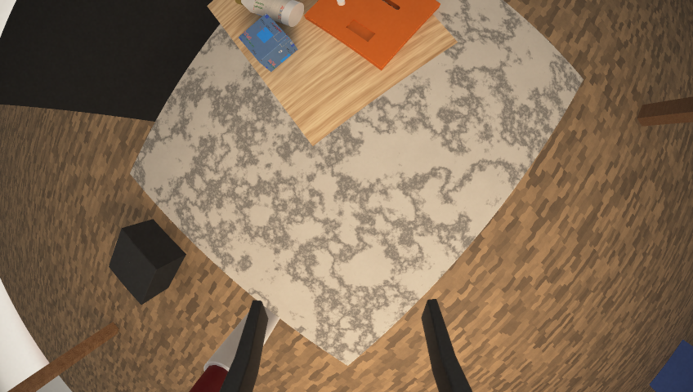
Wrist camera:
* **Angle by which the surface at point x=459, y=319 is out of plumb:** 90°
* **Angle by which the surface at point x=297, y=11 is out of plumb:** 1°
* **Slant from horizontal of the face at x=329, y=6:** 0°
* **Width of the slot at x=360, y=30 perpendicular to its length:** 2 centimetres
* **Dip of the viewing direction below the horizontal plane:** 81°
